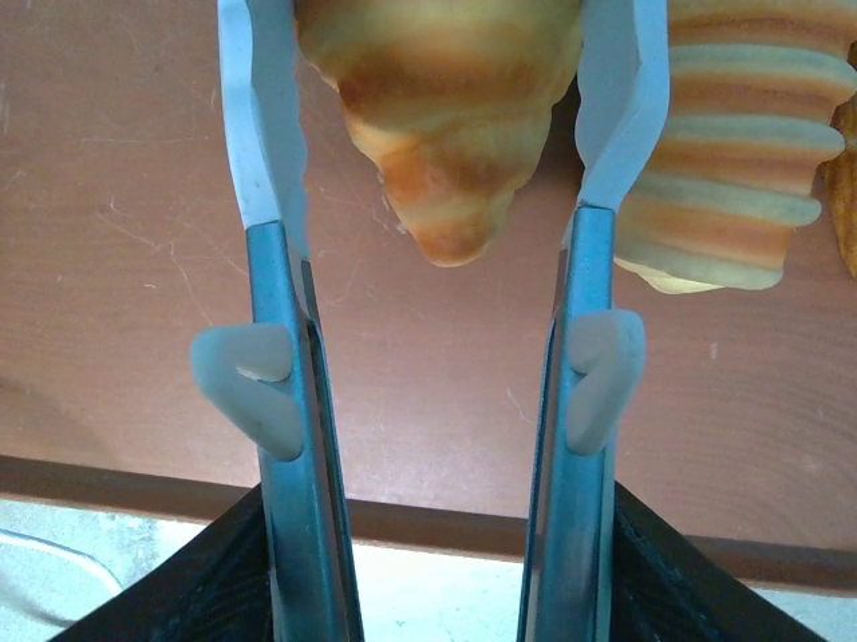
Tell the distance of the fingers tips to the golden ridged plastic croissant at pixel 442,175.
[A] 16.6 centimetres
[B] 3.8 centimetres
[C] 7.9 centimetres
C
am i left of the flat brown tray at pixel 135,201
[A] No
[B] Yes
A
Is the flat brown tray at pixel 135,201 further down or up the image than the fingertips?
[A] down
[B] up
B
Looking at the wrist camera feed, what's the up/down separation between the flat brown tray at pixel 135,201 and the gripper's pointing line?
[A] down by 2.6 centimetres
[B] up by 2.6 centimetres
B
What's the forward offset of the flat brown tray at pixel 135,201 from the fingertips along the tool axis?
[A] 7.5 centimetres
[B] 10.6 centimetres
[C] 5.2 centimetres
B
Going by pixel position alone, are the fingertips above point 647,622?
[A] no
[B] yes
B
